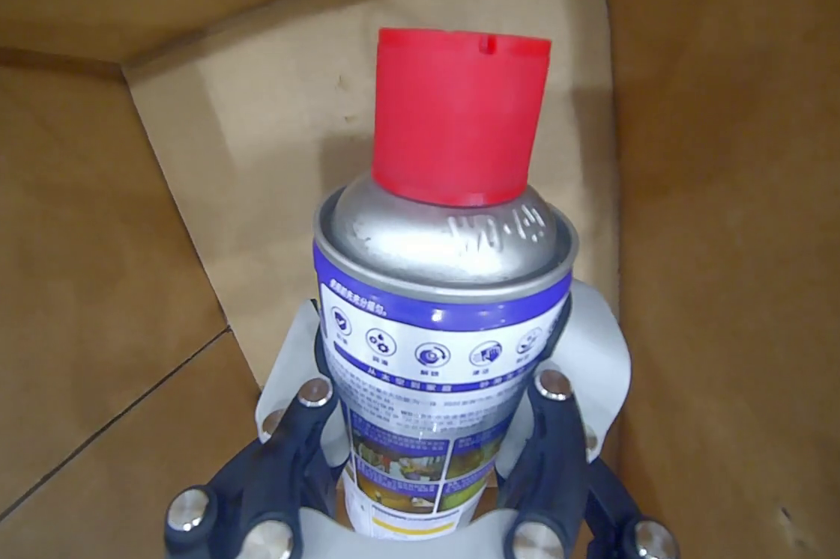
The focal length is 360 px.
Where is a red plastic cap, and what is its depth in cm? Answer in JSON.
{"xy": [460, 123], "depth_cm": 6.3}
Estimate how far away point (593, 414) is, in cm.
8.5
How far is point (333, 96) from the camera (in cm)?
15.5
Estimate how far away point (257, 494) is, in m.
0.066
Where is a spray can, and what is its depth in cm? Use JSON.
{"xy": [441, 272], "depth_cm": 6.8}
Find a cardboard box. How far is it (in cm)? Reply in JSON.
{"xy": [738, 219], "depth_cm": 8.4}
